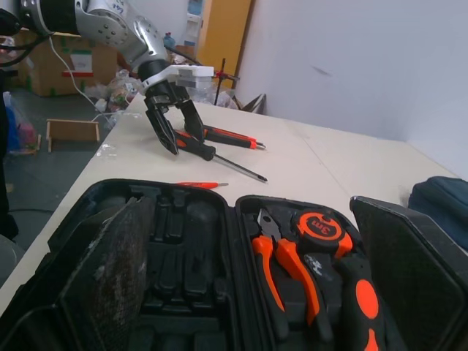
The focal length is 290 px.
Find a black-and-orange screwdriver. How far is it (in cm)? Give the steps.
Pixel: (187, 142)
Edges: (176, 137), (265, 181)
Span in the image = sqrt((265 - 176)**2 + (181 - 137)**2) = 99 px
Actual span ~ 15.6 cm
Distance = focal length * actual span / span in the image = 290 * 15.6 / 99 = 45.7 cm
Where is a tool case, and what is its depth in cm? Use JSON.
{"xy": [161, 272], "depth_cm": 23.0}
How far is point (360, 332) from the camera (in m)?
0.208
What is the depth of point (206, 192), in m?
0.334
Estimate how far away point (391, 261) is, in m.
0.076
